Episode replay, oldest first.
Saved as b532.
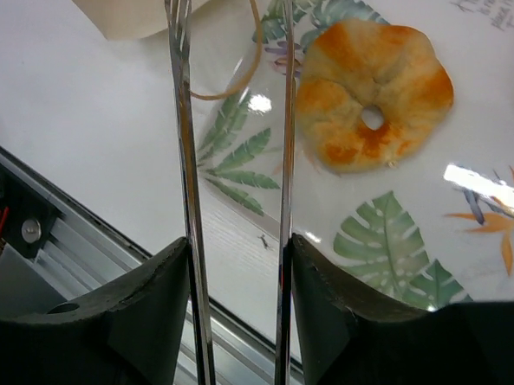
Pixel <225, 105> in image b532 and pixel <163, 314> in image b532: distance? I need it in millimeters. 246 millimeters
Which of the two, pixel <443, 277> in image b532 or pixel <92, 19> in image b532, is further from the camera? pixel <92, 19> in image b532
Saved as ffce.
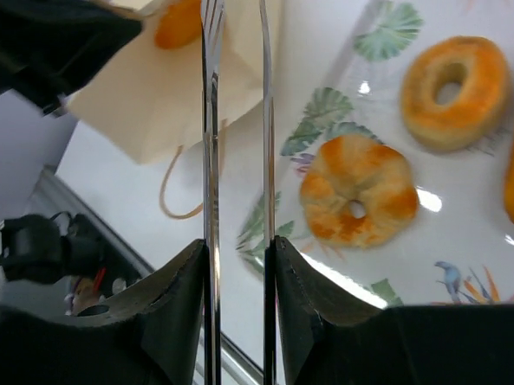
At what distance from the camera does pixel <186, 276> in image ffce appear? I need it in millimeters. 99 millimeters
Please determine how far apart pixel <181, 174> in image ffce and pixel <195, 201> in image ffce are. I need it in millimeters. 51 millimeters
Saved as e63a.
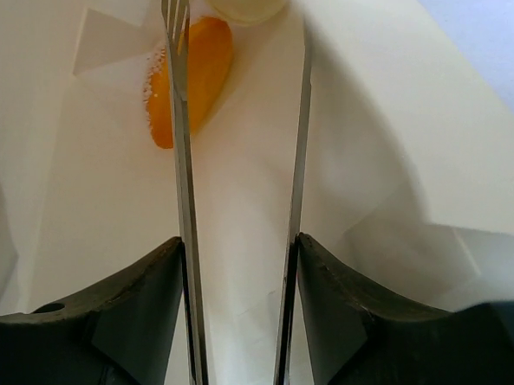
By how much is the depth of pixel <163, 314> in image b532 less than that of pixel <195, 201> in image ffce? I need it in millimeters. 369 millimeters
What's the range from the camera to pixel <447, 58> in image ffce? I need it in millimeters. 293 millimeters
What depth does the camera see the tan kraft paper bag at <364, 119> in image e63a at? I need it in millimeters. 196 millimeters
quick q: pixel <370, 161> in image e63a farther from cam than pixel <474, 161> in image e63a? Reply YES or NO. YES
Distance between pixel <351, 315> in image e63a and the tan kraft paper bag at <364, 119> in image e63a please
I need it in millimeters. 150 millimeters
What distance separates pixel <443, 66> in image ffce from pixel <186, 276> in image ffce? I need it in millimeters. 297 millimeters
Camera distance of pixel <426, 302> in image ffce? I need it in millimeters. 299 millimeters
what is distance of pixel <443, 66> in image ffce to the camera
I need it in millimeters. 295 millimeters
